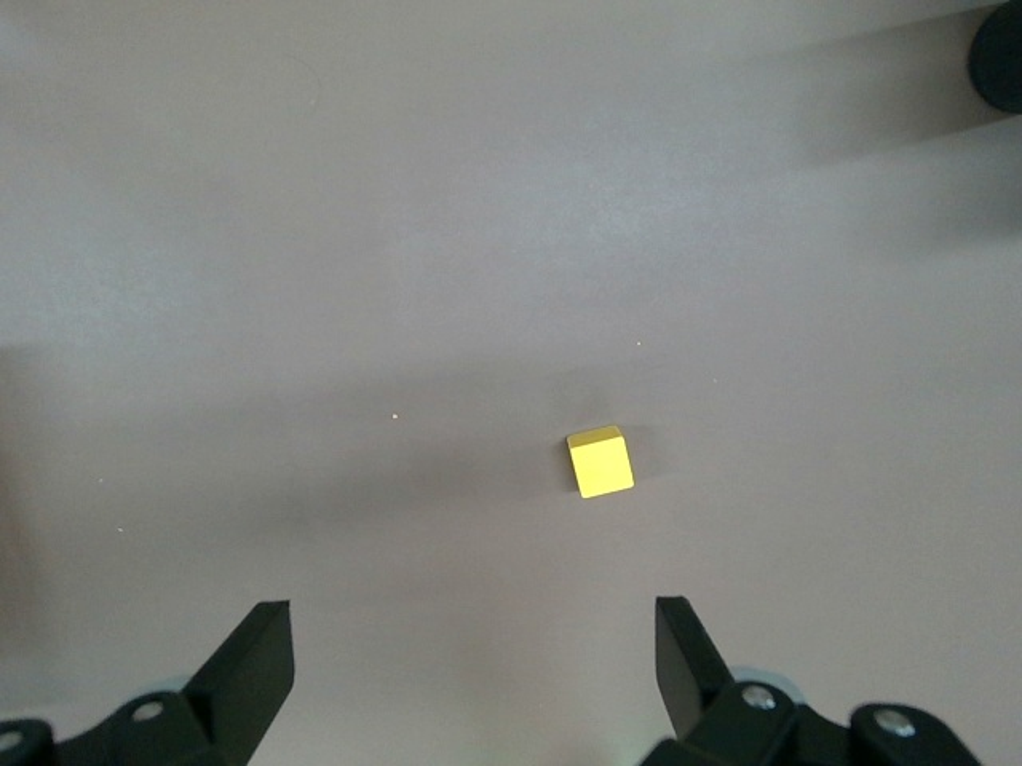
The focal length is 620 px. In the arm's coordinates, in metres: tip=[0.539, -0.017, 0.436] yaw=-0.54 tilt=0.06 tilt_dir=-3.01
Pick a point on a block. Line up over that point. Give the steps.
Block: pixel (601, 463)
Spot straight below the gripper: (521, 377)
Offset right in the picture ≈ 0.074 m
Offset up in the picture ≈ -0.072 m
Picture right, in the arm's axes = (cos(yaw), sin(yaw)) = (cos(-0.54), sin(-0.54)) = (0.858, -0.514)
Picture up, in the arm's axes = (-sin(yaw), cos(yaw)) = (0.514, 0.858)
Move = offset right * picture right + offset up * picture up = 0.074 * (0.858, -0.514) + (-0.072) * (0.514, 0.858) = (0.026, -0.100) m
Goal = tip + move = (0.539, -0.017) + (0.026, -0.100) = (0.565, -0.117) m
Distance to move = sqrt(0.026^2 + (-0.100)^2) = 0.103 m
Already lined up (within 0.02 m)? 0.103 >= 0.02, so no
